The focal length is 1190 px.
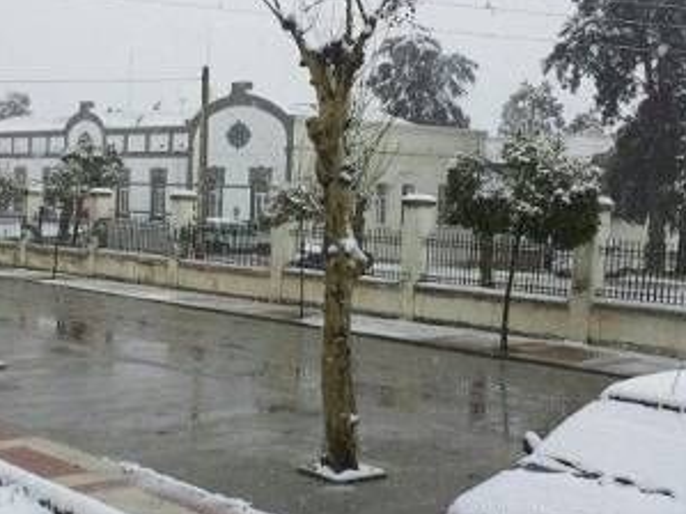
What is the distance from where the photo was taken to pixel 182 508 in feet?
31.2

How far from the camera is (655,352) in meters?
21.2

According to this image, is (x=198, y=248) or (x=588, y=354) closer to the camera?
(x=588, y=354)

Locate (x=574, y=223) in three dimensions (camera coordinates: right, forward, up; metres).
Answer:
(3.89, 20.47, 0.56)

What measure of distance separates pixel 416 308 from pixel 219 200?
29.0 meters

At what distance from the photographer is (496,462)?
40.8ft

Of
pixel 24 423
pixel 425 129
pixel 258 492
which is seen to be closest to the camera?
pixel 258 492

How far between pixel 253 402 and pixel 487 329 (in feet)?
31.7

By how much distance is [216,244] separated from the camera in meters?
31.6

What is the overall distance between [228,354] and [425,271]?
681 cm

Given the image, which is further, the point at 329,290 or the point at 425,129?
the point at 425,129

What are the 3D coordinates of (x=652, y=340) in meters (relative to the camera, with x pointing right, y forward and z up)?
(5.38, 21.26, -1.46)

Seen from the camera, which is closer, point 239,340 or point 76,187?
point 239,340

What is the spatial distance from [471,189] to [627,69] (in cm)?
2502

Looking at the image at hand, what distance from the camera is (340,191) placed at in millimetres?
11067

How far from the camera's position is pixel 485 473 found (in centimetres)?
1183

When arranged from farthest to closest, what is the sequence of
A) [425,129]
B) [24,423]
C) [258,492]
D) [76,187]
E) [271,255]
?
[425,129] → [76,187] → [271,255] → [24,423] → [258,492]

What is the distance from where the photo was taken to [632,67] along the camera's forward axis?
44546 mm

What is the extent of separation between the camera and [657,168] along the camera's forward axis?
43722mm

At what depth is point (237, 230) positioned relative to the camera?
3216 centimetres

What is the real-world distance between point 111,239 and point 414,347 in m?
15.5

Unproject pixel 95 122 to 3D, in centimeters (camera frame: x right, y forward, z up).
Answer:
(-1397, 6626, 758)

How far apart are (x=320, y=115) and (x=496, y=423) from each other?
5.49 meters
